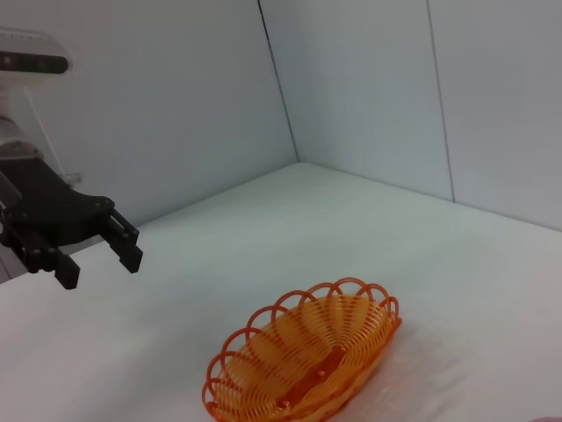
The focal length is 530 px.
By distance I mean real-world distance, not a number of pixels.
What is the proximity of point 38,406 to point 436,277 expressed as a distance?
1.349 ft

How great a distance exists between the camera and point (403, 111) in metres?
0.710

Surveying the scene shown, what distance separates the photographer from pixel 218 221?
33.97 inches

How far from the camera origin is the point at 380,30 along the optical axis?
0.688 meters

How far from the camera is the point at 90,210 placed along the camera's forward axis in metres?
0.457

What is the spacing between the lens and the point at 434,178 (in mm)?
710

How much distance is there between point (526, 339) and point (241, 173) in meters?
0.676

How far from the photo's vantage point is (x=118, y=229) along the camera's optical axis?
461 mm

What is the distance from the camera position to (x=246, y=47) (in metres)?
0.966

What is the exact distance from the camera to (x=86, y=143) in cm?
87.2

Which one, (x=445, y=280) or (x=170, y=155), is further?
(x=170, y=155)

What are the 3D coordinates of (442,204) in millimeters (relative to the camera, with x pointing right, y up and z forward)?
(203, 10, 697)

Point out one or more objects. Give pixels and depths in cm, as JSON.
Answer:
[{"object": "table stand pale wall panels", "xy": [368, 88], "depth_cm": 76.1}]

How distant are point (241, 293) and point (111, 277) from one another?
0.796 feet

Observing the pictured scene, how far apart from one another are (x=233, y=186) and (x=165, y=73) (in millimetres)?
239

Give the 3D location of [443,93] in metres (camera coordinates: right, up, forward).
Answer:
(0.184, 0.140, 0.631)

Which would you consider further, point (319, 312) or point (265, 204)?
point (265, 204)

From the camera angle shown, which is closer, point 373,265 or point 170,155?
point 373,265
